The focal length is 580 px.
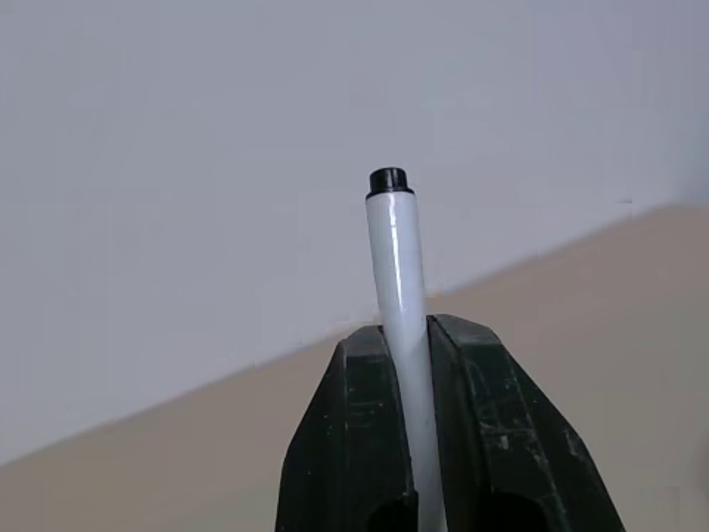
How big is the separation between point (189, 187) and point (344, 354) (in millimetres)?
487

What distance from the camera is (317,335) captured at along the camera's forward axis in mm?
625

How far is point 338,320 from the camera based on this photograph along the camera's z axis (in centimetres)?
63.1

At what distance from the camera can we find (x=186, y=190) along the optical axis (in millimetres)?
535

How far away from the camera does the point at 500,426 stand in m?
0.066

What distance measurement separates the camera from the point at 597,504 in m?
0.060

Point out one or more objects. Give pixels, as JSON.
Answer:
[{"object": "marker", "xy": [401, 348]}]

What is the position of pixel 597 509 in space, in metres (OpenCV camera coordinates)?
(0.025, 0.025, 0.060)

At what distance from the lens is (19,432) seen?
1.755 ft

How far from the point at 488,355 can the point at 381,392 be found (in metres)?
0.015

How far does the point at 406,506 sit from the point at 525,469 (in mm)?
13

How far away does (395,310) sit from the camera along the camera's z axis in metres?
0.095

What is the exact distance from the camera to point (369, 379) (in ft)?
0.246

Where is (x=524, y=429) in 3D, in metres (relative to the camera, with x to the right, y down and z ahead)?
(0.019, 0.019, 0.066)
